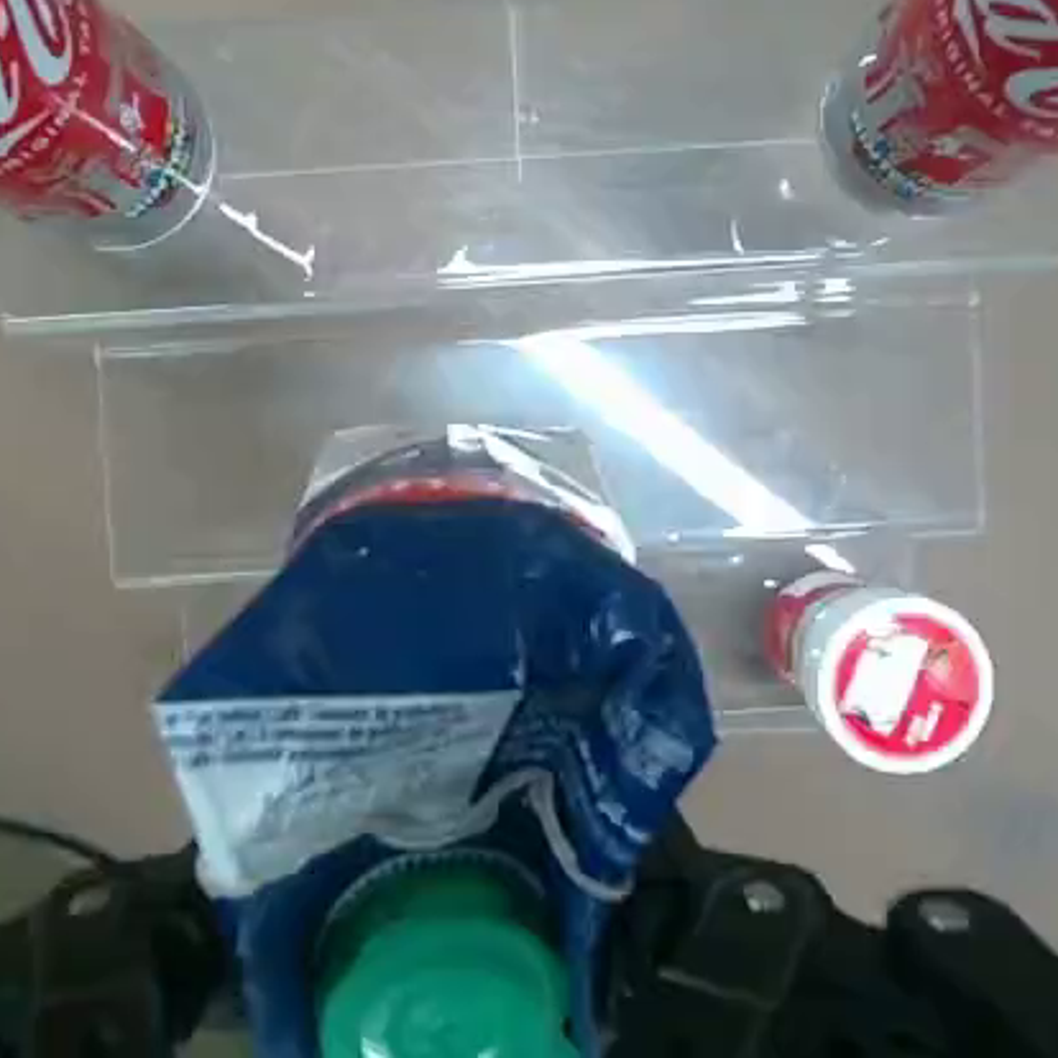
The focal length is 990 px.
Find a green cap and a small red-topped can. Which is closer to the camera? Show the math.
Green cap: at (435, 967), depth: about 9.5 cm
Small red-topped can: at (890, 668), depth: about 30.3 cm
Compare the depths: 9.5 < 30.3
Answer: green cap
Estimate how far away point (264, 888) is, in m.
0.104
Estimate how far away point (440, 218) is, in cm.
26.1
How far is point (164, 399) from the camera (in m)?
0.409
